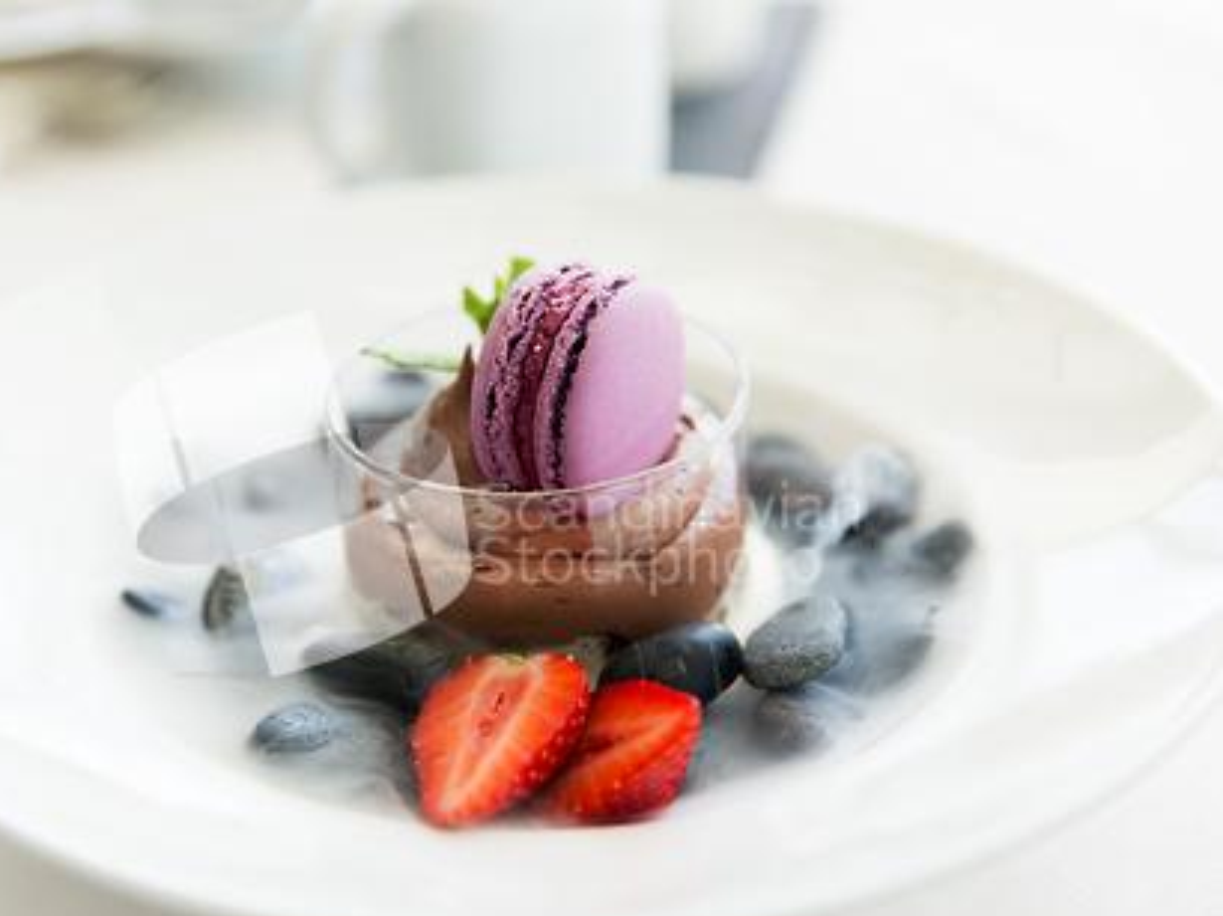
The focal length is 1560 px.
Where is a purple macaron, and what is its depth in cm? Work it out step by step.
Position in the image: (577, 380)
Edge pixels: (508, 484), (642, 281)
Span in the image = sqrt((642 - 508)^2 + (484 - 281)^2) = 243 px
Actual span ≈ 4.3 cm
Distance = focal length * actual span / span in the image = 1560 * 4.3 / 243 = 27.6 cm
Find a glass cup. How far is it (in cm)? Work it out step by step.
Position in the image: (532, 535)
Edge pixels: (338, 493), (741, 532)
Span in the image = sqrt((741 - 338)^2 + (532 - 493)^2) = 405 px
Actual span ≈ 7.4 cm
Distance = focal length * actual span / span in the image = 1560 * 7.4 / 405 = 28.5 cm
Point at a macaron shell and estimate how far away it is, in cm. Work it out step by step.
Position in the image: (520, 368)
Edge pixels: (490, 478), (550, 267)
Span in the image = sqrt((550 - 490)^2 + (478 - 267)^2) = 219 px
Actual span ≈ 3.9 cm
Distance = focal length * actual span / span in the image = 1560 * 3.9 / 219 = 27.8 cm
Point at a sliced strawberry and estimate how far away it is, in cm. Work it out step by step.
Position in the image: (496, 732)
Edge pixels: (422, 801), (580, 663)
Span in the image = sqrt((580 - 422)^2 + (801 - 663)^2) = 210 px
Actual span ≈ 3.2 cm
Distance = focal length * actual span / span in the image = 1560 * 3.2 / 210 = 23.8 cm
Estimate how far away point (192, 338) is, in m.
0.342
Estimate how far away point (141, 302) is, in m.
0.341
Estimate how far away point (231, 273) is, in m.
0.356
